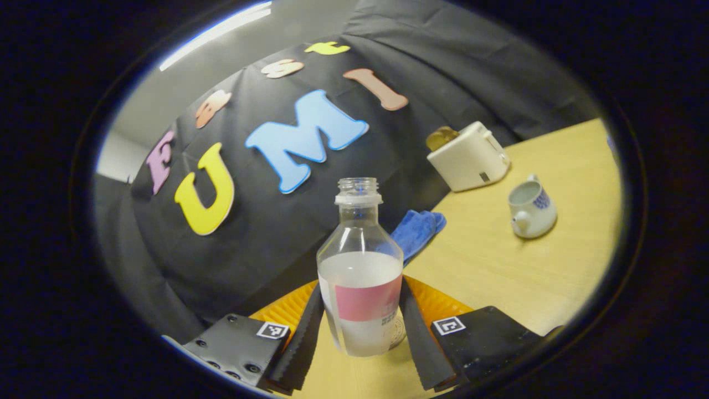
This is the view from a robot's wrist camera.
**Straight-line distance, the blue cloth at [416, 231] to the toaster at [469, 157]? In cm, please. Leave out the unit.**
28.2

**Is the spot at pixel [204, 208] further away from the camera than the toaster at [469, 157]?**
yep

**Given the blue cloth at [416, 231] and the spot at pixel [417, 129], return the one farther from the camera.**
spot at pixel [417, 129]

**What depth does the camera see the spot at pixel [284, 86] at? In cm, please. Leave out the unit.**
59.7

